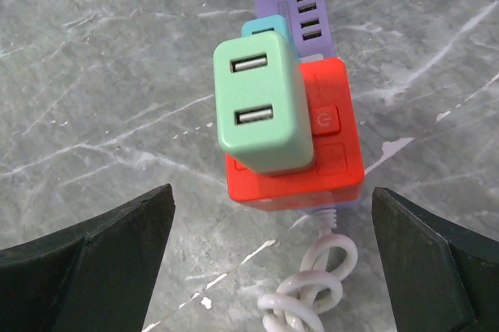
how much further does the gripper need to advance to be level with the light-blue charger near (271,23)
9.2 centimeters.
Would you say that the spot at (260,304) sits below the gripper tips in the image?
Yes.
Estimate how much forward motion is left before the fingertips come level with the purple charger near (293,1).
15.4 centimeters.
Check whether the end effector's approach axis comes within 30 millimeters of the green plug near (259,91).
No.
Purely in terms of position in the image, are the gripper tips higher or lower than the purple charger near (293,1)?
Lower.
